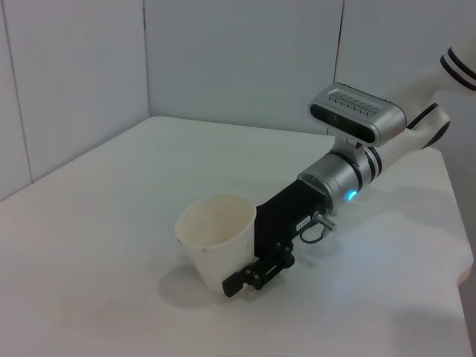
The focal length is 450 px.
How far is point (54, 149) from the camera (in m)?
0.686
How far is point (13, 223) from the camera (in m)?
0.551
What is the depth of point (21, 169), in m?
0.624
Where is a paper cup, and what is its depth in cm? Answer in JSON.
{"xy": [216, 236], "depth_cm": 44.6}
